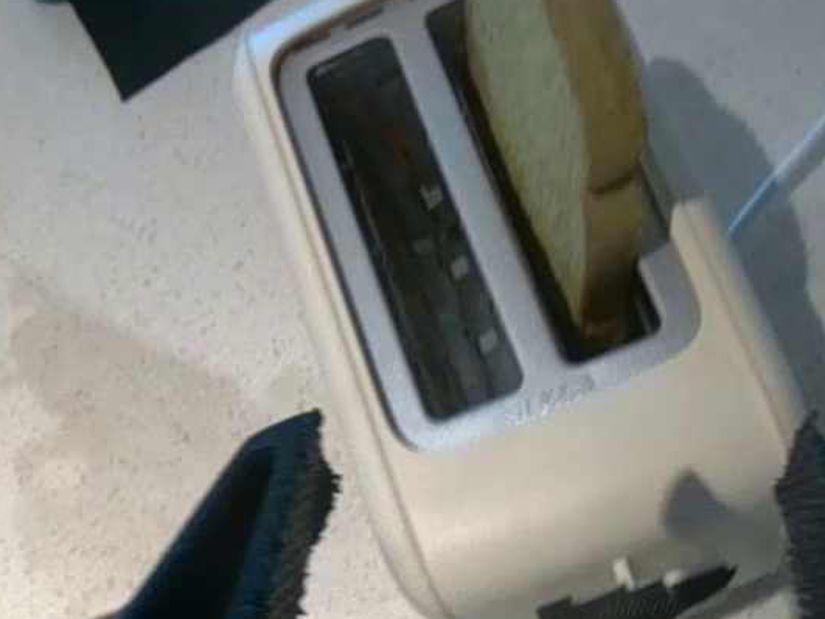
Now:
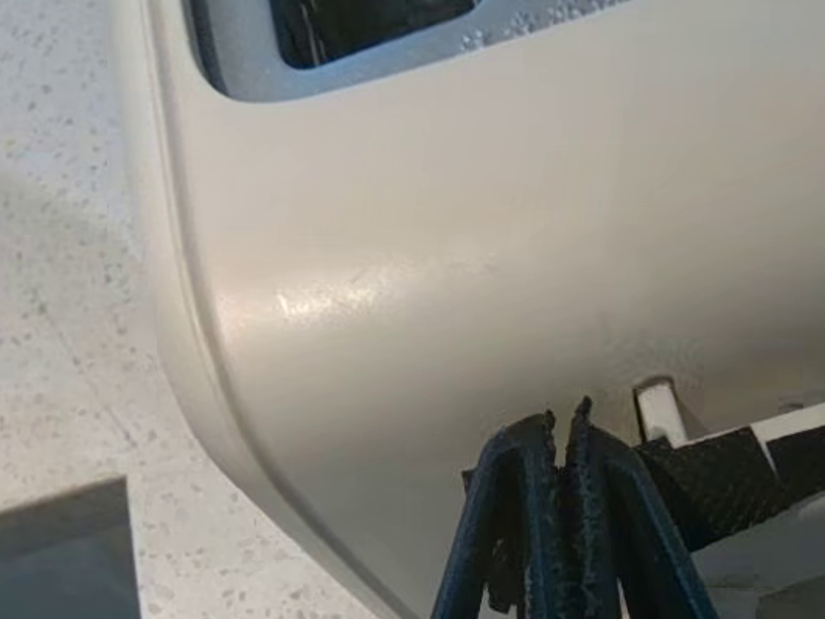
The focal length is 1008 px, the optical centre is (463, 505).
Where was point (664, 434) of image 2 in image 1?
[624, 583]
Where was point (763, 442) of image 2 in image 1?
[668, 586]
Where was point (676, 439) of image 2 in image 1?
[630, 585]
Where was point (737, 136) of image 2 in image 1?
[644, 460]
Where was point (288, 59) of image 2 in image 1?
[428, 416]
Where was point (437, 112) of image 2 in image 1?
[510, 452]
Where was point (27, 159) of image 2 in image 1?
[152, 325]
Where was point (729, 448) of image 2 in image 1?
[654, 590]
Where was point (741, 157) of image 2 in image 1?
[647, 470]
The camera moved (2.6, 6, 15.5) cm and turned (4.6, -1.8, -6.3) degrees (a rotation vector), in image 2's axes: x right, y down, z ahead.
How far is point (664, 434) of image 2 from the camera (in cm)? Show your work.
In image 1: (624, 583)
Lens distortion: small
Without the rotation = (624, 583) rotated by (-4.6, 1.8, 6.3) degrees = (644, 685)
Parallax in y = 685 − 434 = 251 px
Pixels from centre = 685 − 505 = 180 px
Depth = (focal length × move down − pixels from centre × move ahead) ÷ parallax = (1008 × 6 − 180 × 15.5) ÷ 251 = (6048 − 2790) ÷ 251 = 3258 ÷ 251 = 13.0 cm
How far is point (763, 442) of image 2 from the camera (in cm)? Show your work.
In image 1: (668, 586)
Lens distortion: small
Without the rotation = (668, 586) rotated by (-4.6, 1.8, 6.3) degrees = (689, 693)
Parallax in y = 693 − 442 = 251 px
Pixels from centre = 693 − 505 = 188 px
Depth = (focal length × move down − pixels from centre × move ahead) ÷ parallax = (1008 × 6 − 188 × 15.5) ÷ 251 = (6048 − 2914) ÷ 251 = 3134 ÷ 251 = 12.5 cm
